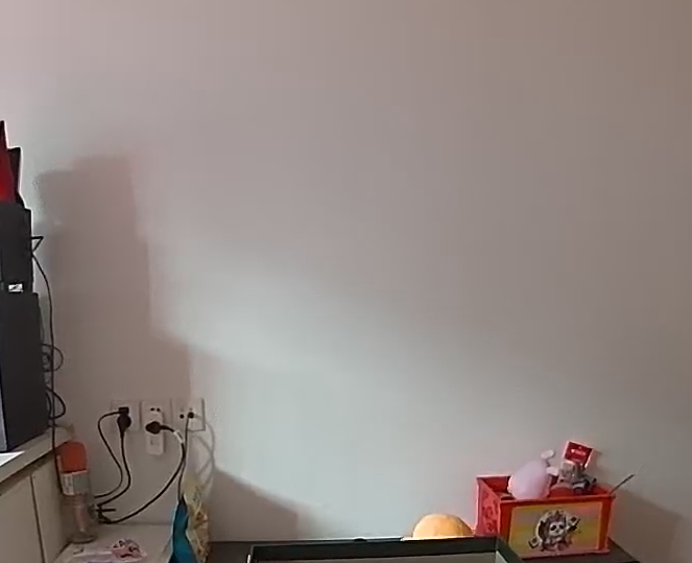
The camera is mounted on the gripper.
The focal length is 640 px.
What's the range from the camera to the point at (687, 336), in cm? about 175.0cm
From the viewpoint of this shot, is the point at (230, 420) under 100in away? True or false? true
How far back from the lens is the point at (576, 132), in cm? about 176.2cm
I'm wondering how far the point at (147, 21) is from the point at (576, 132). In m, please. about 1.235m
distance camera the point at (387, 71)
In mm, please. about 1725mm
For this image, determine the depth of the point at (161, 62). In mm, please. about 1676mm
